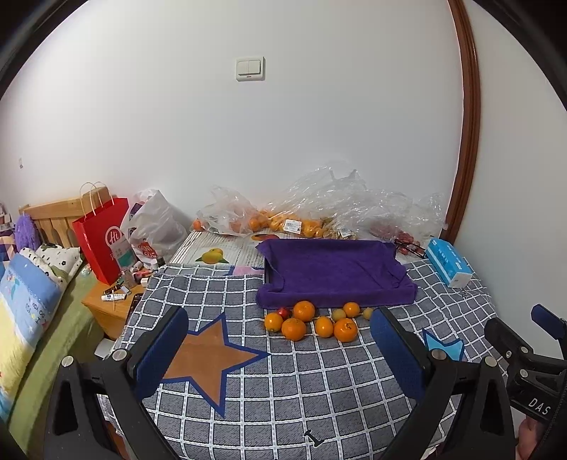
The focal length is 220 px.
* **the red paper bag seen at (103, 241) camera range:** 24 inches
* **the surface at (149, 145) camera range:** 25 inches
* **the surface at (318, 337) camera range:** 14 inches
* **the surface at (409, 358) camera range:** 3 inches
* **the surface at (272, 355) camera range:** 13 inches
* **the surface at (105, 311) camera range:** 22 inches
